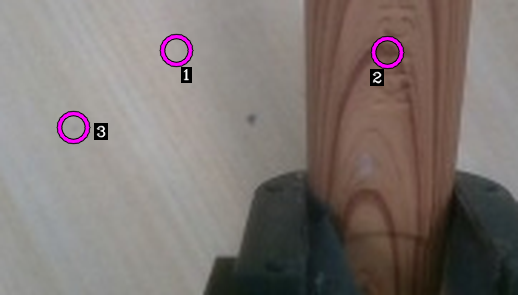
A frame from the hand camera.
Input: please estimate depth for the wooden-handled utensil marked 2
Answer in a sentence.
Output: Its depth is about 3.2 inches.
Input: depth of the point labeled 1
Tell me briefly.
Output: 6.1 inches, roughly.
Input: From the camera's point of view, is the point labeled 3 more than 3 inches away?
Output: Yes.
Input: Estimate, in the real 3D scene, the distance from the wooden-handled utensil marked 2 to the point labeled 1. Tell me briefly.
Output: Around 3.3 inches, point to point.
